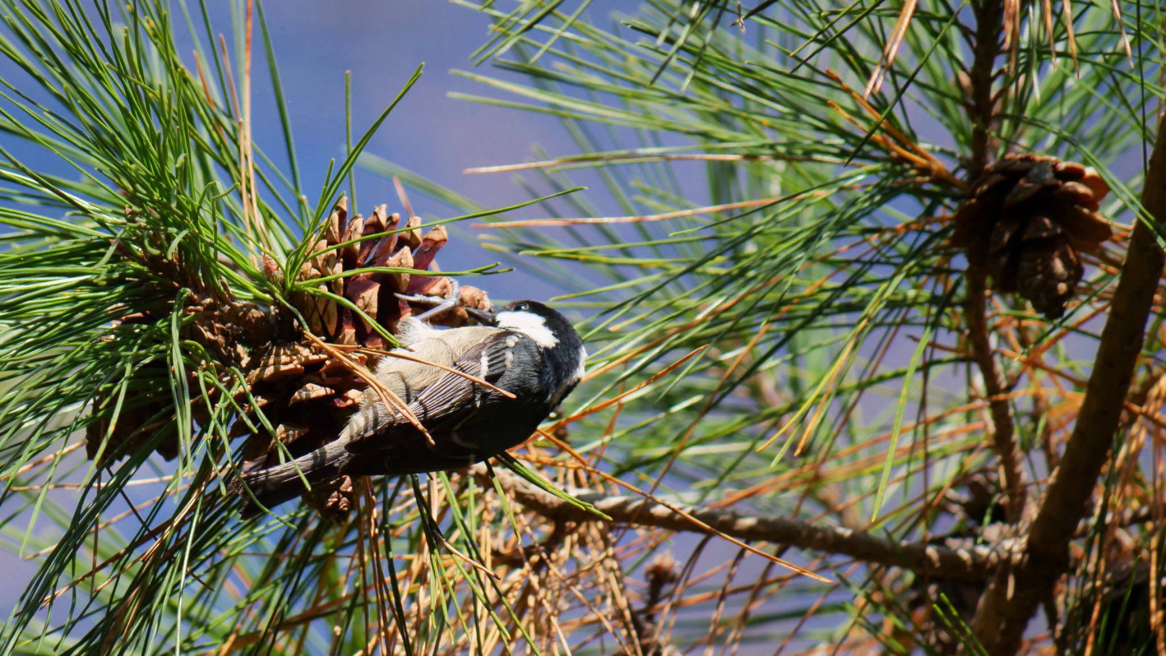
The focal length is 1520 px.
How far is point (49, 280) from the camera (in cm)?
35.7
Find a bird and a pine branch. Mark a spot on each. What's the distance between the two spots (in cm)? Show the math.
Bird: at (442, 402), depth ≈ 41.9 cm
Pine branch: at (762, 529), depth ≈ 45.4 cm
Offset in the image plane ≈ 10.0 cm
Depth offset = 45.4 - 41.9 = 3.5 cm
Distance = sqrt(offset in the image plane^2 + depth offset^2) = sqrt(10.0^2 + 3.5^2) = 10.6 cm
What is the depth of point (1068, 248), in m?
0.42
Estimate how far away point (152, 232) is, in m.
0.35
